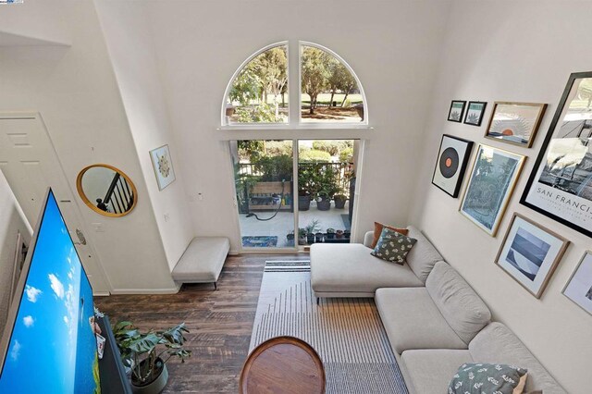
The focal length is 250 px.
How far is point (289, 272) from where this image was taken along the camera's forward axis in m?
3.79

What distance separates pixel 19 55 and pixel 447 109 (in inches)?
169

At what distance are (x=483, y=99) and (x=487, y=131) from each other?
0.33m

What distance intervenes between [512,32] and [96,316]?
412cm

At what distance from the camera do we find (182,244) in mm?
3682

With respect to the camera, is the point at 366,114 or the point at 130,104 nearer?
the point at 130,104

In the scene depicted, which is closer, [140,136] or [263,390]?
[263,390]

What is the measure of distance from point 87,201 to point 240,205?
192 cm

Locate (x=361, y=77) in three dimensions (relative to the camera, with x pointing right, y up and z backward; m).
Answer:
(0.84, 1.54, -3.23)

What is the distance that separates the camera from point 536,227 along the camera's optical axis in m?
1.86

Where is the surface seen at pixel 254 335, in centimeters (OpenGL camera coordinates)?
(-46, -155, -282)

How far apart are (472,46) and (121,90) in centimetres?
350

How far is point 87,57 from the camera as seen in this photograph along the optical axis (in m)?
2.25

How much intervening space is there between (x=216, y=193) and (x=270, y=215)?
3.12 ft

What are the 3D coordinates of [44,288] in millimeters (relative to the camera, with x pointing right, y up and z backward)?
(-1008, -366, -1008)

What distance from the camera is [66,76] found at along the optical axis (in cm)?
230

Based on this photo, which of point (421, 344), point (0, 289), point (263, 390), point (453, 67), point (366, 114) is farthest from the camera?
point (366, 114)

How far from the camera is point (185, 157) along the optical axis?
142 inches

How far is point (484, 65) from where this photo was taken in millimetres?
2420

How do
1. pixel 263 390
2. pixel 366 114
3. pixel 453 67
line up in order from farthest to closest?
1. pixel 366 114
2. pixel 453 67
3. pixel 263 390

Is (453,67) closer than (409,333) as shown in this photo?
No

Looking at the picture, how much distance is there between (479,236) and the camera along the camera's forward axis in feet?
8.00

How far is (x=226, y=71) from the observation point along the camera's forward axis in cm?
318
